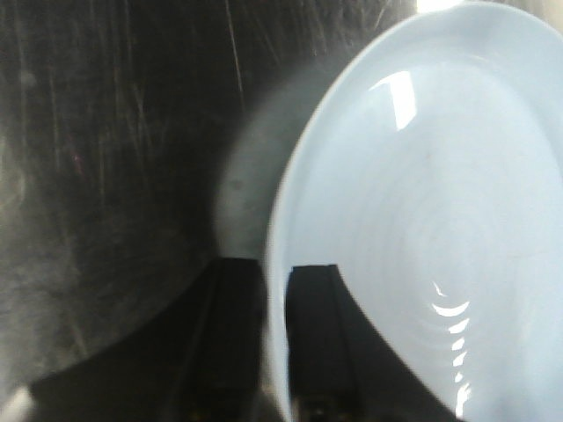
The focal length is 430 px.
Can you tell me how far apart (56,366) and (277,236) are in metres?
0.078

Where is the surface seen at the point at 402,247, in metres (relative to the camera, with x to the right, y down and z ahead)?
(0.052, 0.022, 0.169)

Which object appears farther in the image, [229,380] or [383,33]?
[383,33]

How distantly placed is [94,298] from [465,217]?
14.6 cm

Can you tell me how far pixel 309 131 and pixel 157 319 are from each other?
0.300 ft

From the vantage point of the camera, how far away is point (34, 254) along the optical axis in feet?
0.427

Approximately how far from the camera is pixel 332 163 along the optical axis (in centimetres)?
15.7

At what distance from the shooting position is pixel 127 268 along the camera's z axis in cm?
13.8

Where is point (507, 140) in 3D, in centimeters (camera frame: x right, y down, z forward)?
(10.2, -2.2, 18.8)

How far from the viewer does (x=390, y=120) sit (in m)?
0.167

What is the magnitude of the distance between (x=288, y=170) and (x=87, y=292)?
7.6 cm

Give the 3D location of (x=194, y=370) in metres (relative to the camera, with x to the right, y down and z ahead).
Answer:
(-0.012, 0.028, 0.068)

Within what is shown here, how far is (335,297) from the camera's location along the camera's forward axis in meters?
0.091

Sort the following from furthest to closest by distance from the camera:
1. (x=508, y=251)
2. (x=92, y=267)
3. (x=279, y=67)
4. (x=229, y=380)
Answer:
(x=508, y=251) > (x=279, y=67) > (x=92, y=267) > (x=229, y=380)

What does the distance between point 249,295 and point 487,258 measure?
5.37 inches

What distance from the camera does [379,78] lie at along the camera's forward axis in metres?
0.163

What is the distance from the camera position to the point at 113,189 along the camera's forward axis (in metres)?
0.135

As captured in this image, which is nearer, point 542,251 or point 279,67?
point 279,67

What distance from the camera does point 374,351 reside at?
7.5 centimetres

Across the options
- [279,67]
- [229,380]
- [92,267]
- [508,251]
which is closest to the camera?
[229,380]

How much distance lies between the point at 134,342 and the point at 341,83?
0.116m

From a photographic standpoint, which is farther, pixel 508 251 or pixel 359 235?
pixel 508 251

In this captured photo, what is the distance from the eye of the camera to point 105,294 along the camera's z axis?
0.137 meters
